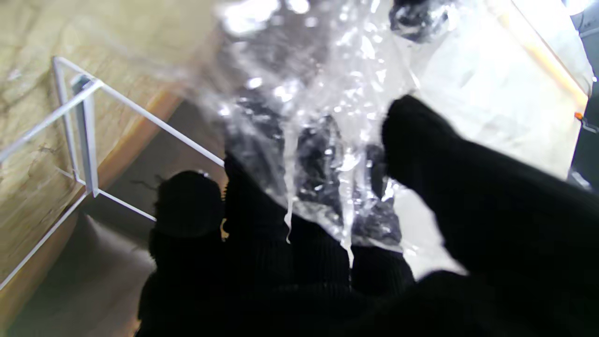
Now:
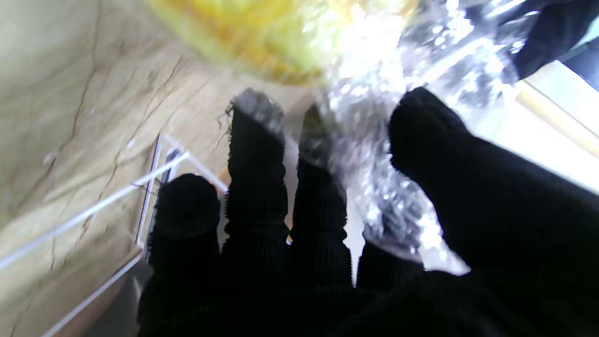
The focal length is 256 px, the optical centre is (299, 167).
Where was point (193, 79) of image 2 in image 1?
out of view
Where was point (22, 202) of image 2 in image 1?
out of view
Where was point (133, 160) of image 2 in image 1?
[29, 93]
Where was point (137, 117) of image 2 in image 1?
[8, 38]
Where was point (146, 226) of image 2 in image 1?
[82, 163]
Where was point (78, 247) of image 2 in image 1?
[1, 197]
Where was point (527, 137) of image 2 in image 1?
[479, 41]
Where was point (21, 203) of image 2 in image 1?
out of view
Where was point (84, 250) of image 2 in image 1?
[11, 199]
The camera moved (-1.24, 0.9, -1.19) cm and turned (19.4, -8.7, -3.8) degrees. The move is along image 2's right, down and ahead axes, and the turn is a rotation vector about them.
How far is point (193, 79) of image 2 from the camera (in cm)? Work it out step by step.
Same point in image 1: out of view, so can't triangulate
Depth: about 19.7 cm
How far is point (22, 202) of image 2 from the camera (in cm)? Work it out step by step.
Same point in image 1: out of view, so can't triangulate
Depth: about 15.0 cm
